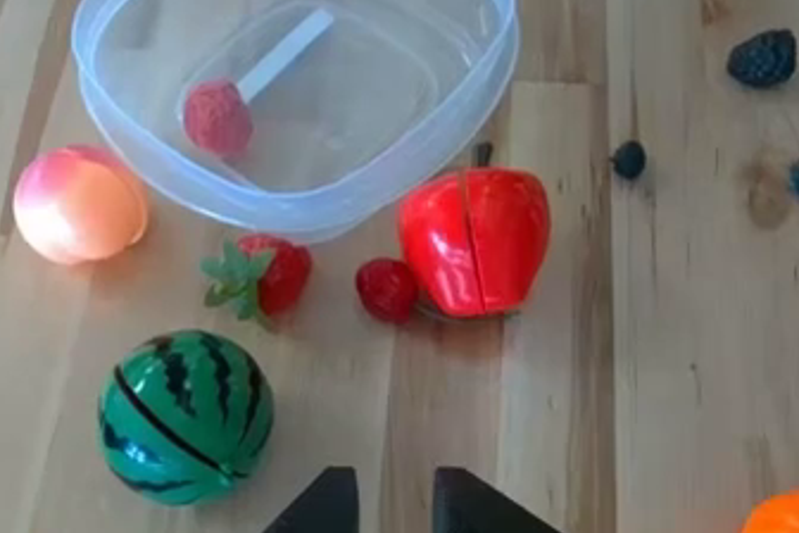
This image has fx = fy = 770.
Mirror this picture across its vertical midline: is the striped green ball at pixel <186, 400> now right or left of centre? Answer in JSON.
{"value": "right"}

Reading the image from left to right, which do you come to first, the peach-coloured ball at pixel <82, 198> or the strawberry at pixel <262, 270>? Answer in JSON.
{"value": "the peach-coloured ball"}

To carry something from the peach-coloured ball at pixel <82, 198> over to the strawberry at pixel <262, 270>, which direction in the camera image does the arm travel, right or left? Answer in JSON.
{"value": "right"}

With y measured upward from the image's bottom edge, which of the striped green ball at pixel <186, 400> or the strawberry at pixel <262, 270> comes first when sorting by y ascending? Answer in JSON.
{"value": "the striped green ball"}

